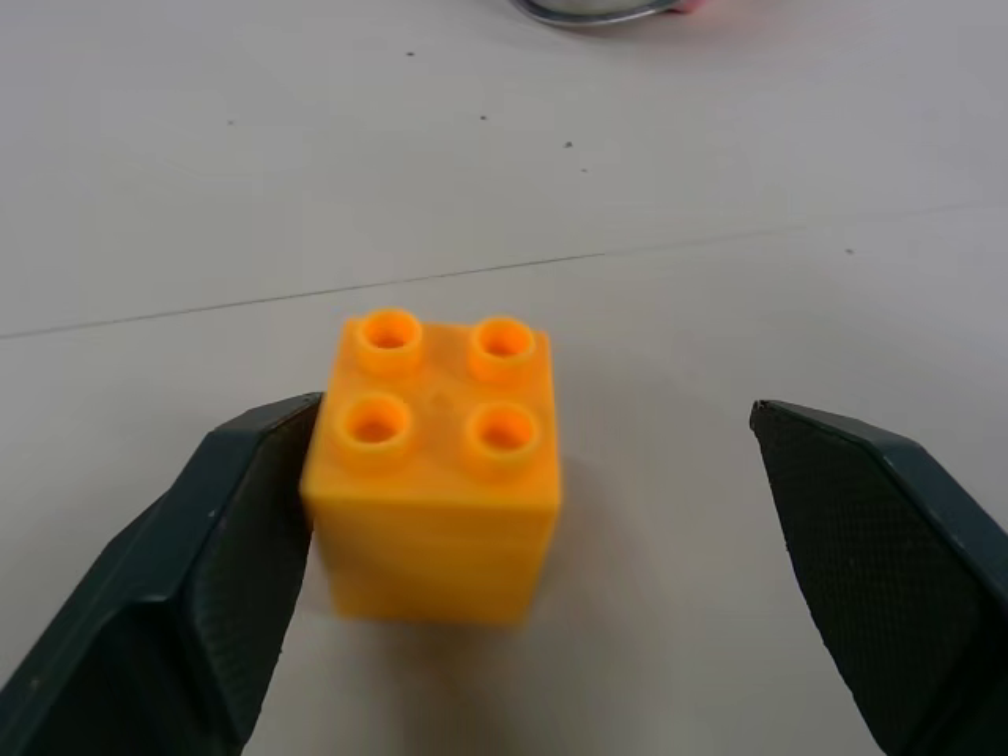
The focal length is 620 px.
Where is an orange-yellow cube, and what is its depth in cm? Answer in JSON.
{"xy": [433, 471], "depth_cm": 8.1}
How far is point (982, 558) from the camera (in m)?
0.058
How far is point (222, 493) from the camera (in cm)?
6.4
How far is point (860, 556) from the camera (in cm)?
7.2
